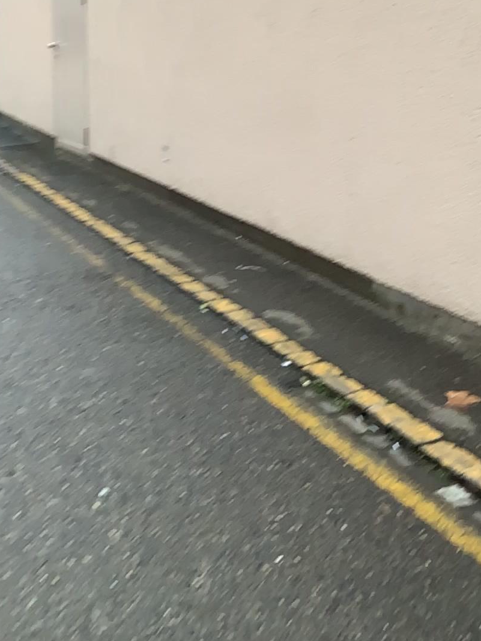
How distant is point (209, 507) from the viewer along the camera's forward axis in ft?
9.80

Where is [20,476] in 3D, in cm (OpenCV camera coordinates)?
(-70, 49, 308)

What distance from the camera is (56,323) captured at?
14.8 ft

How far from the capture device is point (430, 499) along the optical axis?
3.13 m

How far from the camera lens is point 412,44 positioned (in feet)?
14.2

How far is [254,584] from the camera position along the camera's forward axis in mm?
2618

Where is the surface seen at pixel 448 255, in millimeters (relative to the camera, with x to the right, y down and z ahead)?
(929, -292, 4305)

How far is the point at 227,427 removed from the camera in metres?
3.57

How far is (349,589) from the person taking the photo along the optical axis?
263cm

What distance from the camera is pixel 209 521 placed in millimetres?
2910

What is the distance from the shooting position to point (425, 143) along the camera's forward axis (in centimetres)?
433

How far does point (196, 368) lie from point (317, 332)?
0.70m

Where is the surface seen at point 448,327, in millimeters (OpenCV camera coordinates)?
(948, 29, 4433)
